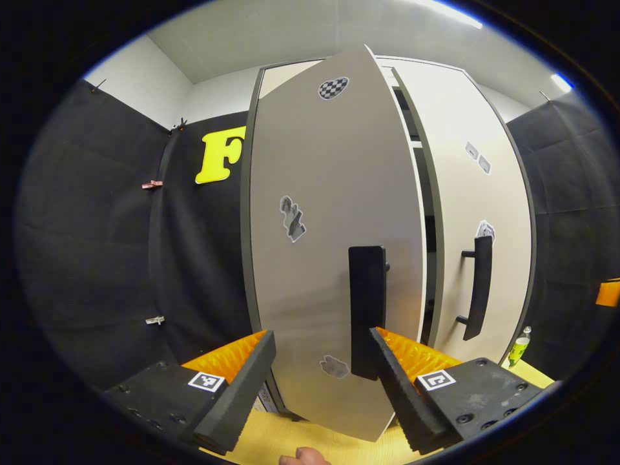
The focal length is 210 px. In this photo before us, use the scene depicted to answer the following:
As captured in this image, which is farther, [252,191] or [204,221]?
[204,221]

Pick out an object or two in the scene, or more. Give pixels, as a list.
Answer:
- shoe cabinet (270, 77)
- ceiling light strip (454, 13)

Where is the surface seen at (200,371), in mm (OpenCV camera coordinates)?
(-57, 78, 70)

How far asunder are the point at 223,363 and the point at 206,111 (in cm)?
131.2

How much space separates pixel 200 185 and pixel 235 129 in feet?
1.19

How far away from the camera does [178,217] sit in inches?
32.51

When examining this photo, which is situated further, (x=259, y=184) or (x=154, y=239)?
(x=154, y=239)

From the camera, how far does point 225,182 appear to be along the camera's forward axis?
0.85 metres

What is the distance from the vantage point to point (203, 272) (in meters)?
0.82

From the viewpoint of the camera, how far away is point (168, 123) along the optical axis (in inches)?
33.78

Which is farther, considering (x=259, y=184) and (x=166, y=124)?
(x=166, y=124)

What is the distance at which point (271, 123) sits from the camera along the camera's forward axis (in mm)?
312

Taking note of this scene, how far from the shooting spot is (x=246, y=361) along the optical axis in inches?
3.54

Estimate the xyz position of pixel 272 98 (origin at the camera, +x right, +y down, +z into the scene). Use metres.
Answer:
(-0.077, -0.296, 0.318)

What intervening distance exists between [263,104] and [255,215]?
26.1cm

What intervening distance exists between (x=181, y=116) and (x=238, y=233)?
930 mm

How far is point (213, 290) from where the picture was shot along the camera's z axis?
82.0 centimetres

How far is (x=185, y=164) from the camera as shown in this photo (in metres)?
0.85
